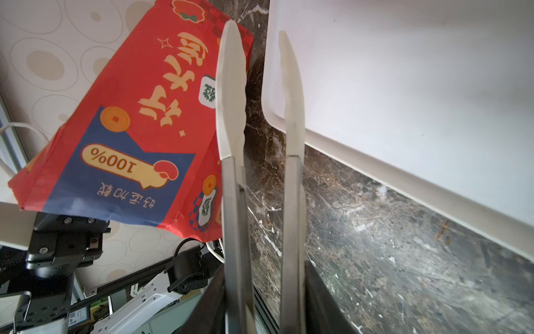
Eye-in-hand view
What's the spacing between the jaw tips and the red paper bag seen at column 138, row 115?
17.3 centimeters.
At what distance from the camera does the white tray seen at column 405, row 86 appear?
13.9 centimeters.
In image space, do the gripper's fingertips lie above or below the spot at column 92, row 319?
Above.
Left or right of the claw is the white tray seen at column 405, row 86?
Right.
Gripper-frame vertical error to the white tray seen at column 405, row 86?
Up: 7.4 centimeters.
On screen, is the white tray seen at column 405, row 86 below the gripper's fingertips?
No.
